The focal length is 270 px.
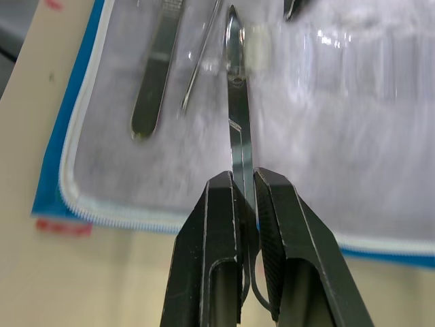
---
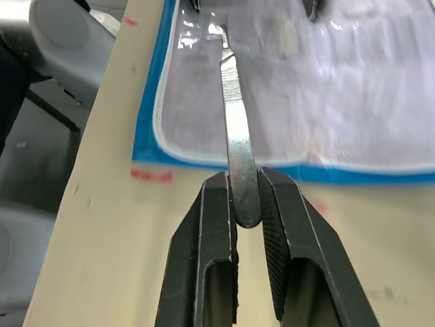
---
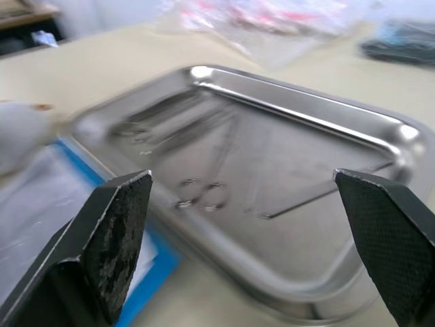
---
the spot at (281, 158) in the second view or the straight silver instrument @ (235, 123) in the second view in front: the straight silver instrument @ (235, 123) in the second view
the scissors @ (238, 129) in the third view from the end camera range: 11.7 cm
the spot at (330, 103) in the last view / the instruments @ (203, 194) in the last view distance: 15.0 cm
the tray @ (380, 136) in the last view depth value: 22.8 cm
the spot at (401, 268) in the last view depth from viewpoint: 6.4 cm
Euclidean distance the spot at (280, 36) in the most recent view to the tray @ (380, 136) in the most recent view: 33.6 cm
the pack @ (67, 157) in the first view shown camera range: 11.2 cm
